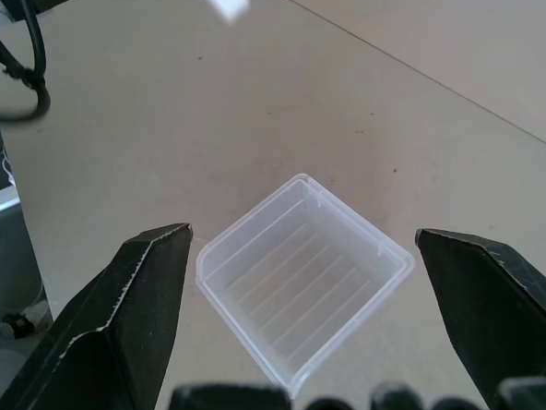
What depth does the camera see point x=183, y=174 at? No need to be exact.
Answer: 13 in
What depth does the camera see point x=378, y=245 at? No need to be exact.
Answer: 10 in
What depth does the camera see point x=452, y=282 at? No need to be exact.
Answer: 3 in
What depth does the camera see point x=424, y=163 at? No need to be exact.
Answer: 12 in
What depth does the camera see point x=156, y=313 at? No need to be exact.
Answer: 3 in
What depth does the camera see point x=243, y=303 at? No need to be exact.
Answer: 10 in
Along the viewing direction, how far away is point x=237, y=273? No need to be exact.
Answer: 11 in
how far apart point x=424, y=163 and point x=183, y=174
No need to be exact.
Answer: 8 in
